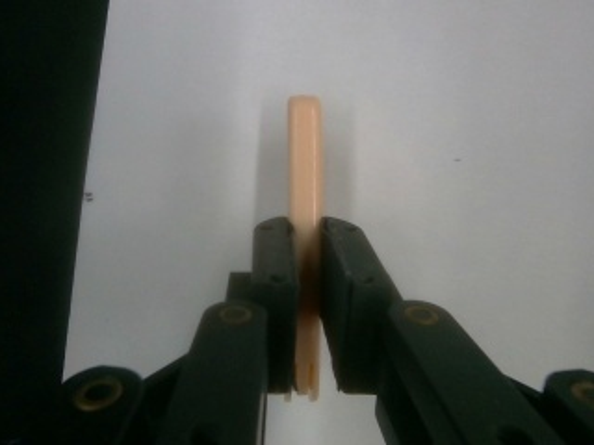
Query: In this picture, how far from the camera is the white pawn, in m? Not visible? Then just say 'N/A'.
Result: N/A
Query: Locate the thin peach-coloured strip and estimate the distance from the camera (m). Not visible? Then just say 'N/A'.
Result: x=305, y=156, 0.09 metres
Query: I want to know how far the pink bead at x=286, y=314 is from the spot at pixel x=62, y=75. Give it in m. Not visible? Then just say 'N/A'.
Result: N/A
